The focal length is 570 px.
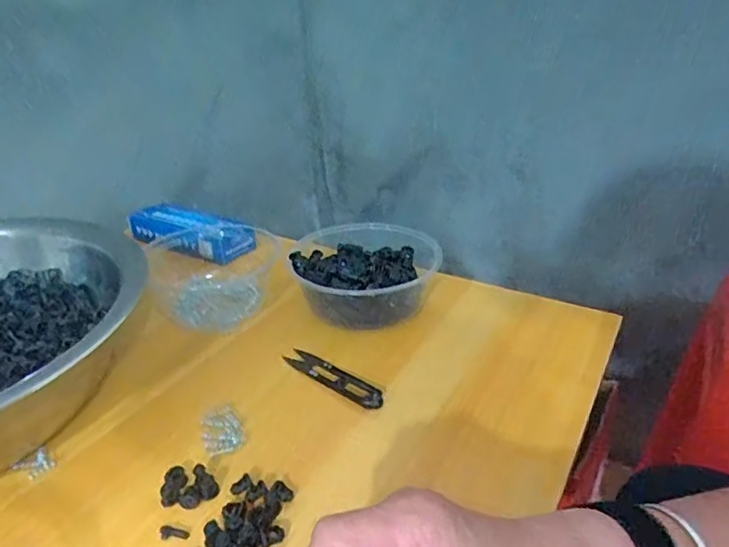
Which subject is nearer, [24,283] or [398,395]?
[398,395]

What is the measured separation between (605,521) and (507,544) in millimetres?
62

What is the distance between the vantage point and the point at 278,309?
54.7 centimetres

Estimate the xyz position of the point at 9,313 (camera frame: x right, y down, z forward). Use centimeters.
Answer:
(-31.4, 3.6, 50.1)

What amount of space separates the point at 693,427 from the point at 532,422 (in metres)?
0.229

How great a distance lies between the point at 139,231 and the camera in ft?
2.238

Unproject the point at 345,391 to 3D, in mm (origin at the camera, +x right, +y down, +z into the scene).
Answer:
(-14, 91, 436)

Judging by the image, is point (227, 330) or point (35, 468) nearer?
point (35, 468)

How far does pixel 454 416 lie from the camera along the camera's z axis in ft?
1.336

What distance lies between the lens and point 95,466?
0.384 metres

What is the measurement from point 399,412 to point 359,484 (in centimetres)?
6.4

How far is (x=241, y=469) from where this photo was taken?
14.68 inches

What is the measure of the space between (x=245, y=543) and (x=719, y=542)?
0.244 m

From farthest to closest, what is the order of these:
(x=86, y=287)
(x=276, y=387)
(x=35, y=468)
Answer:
(x=86, y=287) → (x=276, y=387) → (x=35, y=468)

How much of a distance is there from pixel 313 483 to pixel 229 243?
339mm

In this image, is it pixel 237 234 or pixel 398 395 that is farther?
pixel 237 234

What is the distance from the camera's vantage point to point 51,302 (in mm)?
503

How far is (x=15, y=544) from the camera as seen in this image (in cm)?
32.9

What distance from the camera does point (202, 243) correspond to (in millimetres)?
638

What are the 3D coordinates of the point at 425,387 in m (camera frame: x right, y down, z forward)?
(0.048, 0.089, 0.445)

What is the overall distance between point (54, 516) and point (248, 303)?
251 mm

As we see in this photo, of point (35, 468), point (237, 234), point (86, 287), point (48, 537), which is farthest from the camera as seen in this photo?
point (237, 234)

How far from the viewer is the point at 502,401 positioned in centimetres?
45.2
